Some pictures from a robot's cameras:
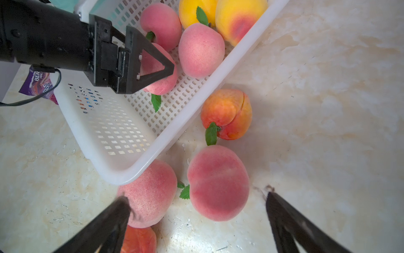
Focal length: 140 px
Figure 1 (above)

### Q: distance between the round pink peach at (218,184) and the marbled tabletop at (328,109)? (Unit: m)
0.197 m

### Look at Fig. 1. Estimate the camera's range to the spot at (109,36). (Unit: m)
0.158 m

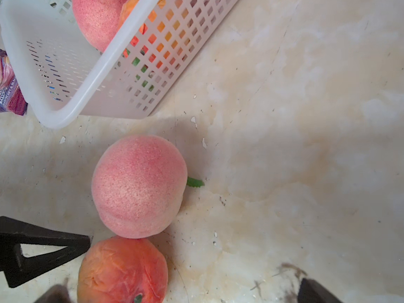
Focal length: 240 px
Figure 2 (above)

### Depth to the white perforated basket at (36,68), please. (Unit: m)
0.228 m

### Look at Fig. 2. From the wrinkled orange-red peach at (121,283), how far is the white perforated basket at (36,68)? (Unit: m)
0.210 m

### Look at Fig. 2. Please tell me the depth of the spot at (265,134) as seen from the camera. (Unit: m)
0.212 m

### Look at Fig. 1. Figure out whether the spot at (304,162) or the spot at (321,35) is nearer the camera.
the spot at (304,162)

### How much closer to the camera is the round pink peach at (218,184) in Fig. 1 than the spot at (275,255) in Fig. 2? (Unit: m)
0.031 m

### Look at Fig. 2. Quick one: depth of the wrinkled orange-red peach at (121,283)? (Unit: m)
0.169 m

